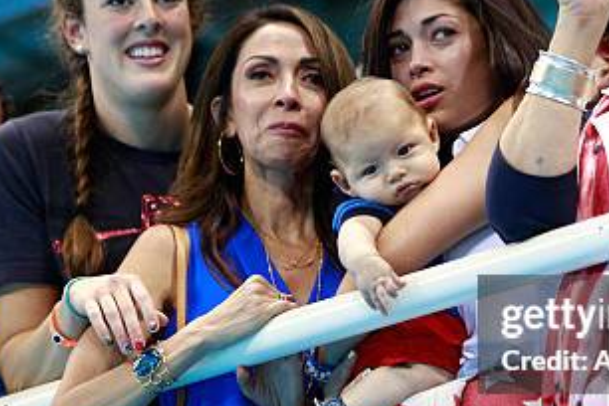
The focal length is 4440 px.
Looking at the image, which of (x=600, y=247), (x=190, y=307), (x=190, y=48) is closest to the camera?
(x=600, y=247)

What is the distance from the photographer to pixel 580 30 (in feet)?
19.0

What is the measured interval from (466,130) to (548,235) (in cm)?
114

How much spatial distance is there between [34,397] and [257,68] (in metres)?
0.71

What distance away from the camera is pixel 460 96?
269 inches

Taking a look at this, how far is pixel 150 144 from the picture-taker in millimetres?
7813

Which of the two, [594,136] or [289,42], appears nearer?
[594,136]

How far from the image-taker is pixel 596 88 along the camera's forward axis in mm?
6327

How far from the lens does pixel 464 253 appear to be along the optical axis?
6.38 m

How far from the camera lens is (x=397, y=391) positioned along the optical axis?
625 centimetres

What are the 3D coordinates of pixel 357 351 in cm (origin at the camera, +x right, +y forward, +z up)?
(8, 645, -22)

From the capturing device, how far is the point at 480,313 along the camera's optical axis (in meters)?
5.93

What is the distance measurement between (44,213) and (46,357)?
20.6 inches

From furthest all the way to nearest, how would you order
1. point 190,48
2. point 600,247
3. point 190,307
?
point 190,48 → point 190,307 → point 600,247

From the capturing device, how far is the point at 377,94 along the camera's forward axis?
21.7ft

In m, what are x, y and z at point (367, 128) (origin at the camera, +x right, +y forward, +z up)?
(0.09, 6.55, 0.11)

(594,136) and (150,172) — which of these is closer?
(594,136)

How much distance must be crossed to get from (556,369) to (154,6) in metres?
2.35

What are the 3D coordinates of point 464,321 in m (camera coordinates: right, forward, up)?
(0.23, 6.41, -0.17)

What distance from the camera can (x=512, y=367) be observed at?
589cm

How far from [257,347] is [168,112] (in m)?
1.62

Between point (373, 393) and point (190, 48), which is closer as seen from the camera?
point (373, 393)

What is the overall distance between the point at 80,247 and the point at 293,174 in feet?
1.46
